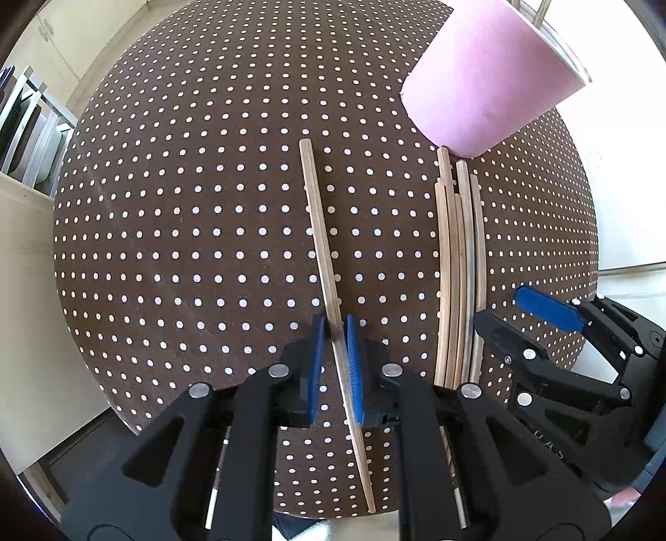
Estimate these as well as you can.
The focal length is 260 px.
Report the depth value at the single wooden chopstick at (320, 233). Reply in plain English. The single wooden chopstick at (320, 233) is at a depth of 5.2 inches.
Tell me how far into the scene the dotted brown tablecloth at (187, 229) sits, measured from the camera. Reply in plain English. The range from the camera to the dotted brown tablecloth at (187, 229) is 4.7 inches.
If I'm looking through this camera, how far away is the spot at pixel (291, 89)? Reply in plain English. Looking through the camera, the spot at pixel (291, 89) is about 5.5 inches away.
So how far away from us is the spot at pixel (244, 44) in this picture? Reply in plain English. From the viewpoint of this photo, the spot at pixel (244, 44) is 5.3 inches away.
